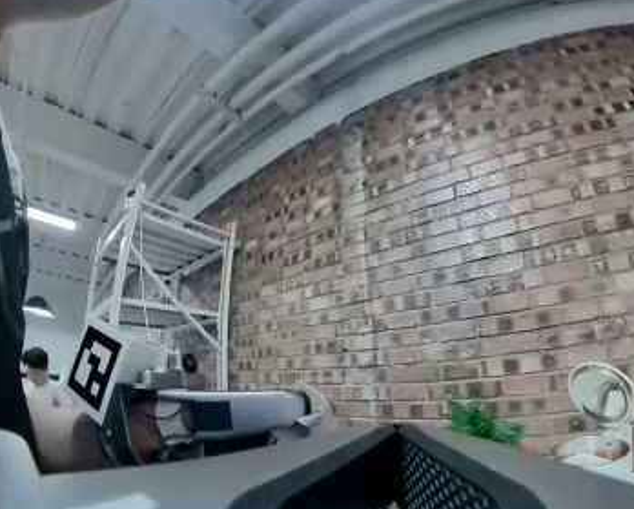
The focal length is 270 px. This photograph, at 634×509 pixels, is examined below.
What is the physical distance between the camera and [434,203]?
3.045 feet

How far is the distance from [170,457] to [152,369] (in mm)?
69

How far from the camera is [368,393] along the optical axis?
0.887m

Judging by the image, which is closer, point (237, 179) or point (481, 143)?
point (481, 143)

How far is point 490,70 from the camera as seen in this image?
0.925 meters

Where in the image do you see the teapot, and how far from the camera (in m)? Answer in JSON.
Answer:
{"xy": [600, 446], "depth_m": 0.221}

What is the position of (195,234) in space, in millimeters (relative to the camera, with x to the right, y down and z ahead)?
(-735, -129, 1706)

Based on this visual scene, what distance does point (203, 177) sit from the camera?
304.4 centimetres

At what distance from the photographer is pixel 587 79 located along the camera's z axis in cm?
62.7

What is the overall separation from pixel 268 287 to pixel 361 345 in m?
0.658

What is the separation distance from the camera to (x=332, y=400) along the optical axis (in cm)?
98.7

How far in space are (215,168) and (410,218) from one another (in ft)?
8.287

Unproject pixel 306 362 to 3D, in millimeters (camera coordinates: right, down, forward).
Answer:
(-56, 451, 1132)

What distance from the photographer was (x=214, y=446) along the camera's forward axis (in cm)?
18.3

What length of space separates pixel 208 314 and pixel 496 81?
1897 millimetres

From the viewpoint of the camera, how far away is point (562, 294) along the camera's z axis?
1.810 ft
